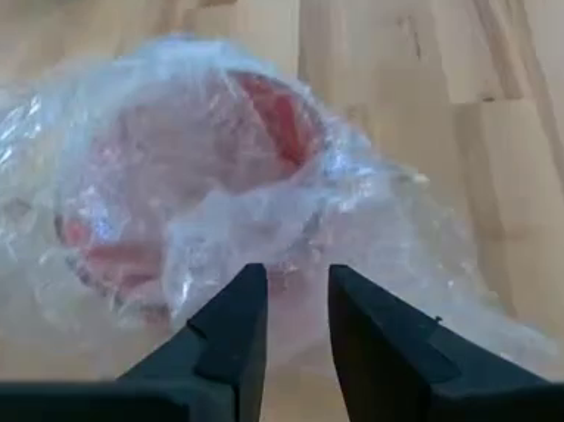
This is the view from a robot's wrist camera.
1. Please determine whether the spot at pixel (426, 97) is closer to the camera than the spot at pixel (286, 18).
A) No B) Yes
B
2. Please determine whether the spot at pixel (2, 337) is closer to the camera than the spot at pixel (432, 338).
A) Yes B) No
B
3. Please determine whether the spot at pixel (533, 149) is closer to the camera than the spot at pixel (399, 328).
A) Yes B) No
B
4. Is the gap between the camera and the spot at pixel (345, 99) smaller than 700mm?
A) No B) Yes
B
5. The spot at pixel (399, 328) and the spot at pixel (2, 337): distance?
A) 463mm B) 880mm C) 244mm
C
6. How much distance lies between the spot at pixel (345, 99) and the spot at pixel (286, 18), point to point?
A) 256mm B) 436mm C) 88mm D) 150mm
C
